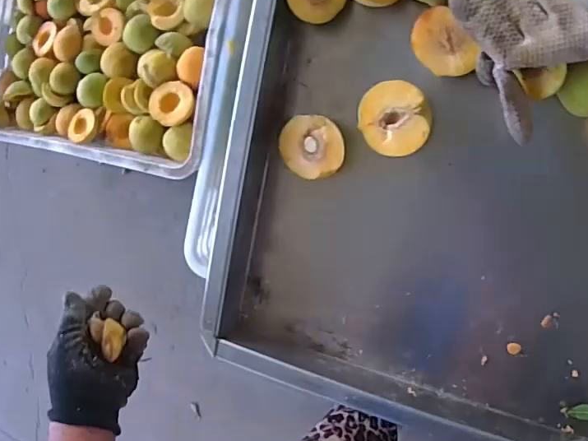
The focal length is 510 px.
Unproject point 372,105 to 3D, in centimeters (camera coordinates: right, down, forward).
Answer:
(7.0, -10.2, 43.6)

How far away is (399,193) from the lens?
0.48 metres

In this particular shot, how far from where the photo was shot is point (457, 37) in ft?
1.36

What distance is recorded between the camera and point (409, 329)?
0.48m

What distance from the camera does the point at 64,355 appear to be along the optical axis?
42.1 cm

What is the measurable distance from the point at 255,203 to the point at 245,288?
0.309 ft

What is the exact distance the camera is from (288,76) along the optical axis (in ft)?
1.62

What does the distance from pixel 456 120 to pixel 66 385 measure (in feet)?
1.44

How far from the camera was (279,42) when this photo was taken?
0.48m

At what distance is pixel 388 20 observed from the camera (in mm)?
469

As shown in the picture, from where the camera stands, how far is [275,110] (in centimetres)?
50.0

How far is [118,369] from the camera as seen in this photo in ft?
1.48

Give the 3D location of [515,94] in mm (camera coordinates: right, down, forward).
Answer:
(185, -109, 385)

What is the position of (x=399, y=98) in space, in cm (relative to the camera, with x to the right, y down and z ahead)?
(9.2, -10.7, 42.5)
